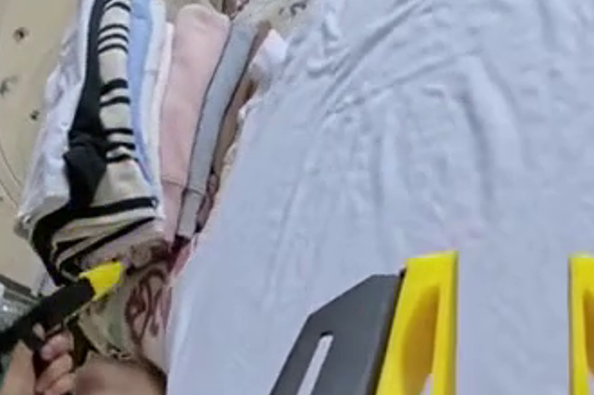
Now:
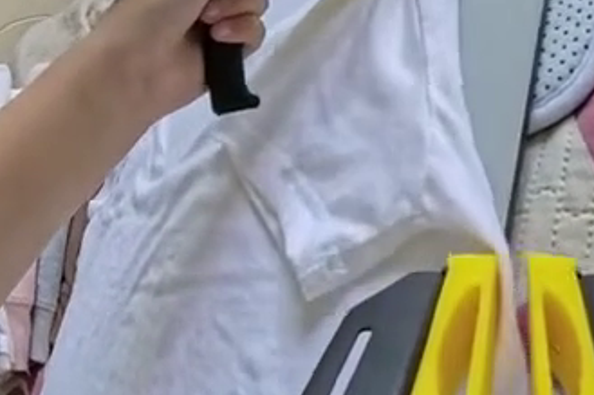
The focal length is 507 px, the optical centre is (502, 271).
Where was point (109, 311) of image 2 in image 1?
[295, 143]
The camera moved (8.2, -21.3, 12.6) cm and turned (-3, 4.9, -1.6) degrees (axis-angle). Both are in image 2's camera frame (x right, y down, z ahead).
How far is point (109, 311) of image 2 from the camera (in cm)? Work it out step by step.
In image 1: (295, 143)
Lens distortion: too large to triangulate
Depth ≈ 37.6 cm
